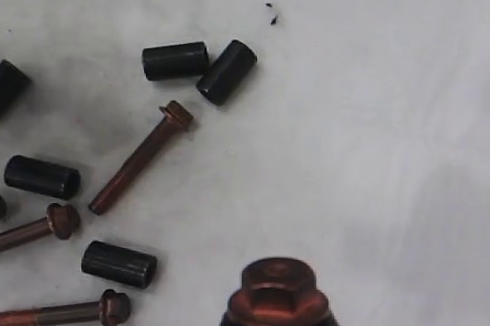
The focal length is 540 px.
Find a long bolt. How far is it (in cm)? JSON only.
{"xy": [142, 157], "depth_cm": 29.1}
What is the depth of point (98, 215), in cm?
29.2
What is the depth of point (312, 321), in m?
0.103
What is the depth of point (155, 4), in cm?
30.2
